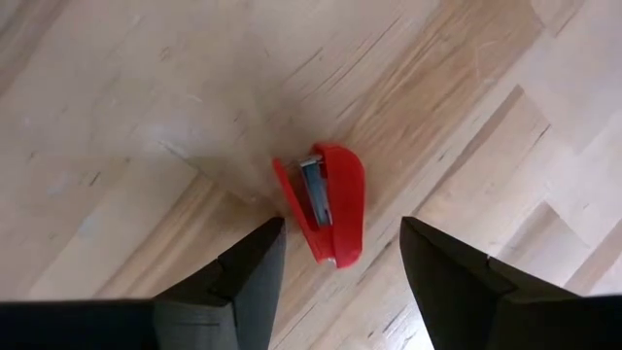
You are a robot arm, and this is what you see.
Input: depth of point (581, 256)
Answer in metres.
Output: Roughly 0.146 metres.
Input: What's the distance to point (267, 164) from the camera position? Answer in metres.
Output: It's about 0.103 metres away.
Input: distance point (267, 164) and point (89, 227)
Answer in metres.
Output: They're about 0.057 metres apart.
